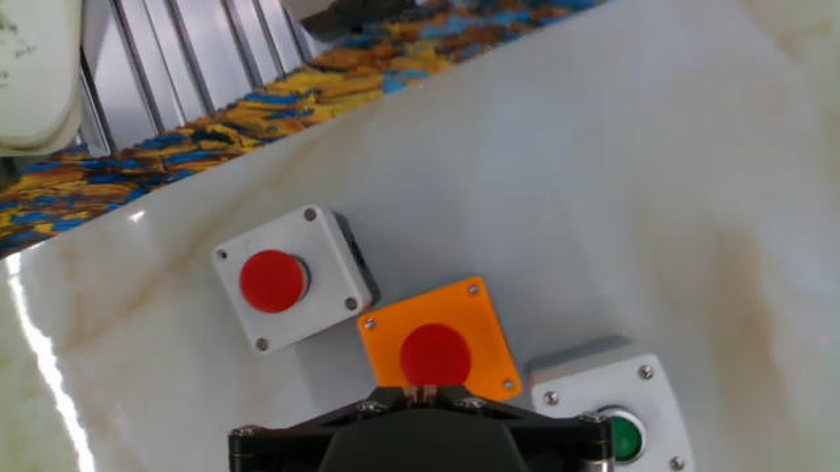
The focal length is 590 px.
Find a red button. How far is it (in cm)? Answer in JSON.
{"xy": [272, 275], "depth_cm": 32.2}
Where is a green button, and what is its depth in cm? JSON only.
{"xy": [625, 432], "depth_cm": 31.4}
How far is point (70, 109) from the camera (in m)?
0.433
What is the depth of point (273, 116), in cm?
42.5
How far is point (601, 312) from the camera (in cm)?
39.9
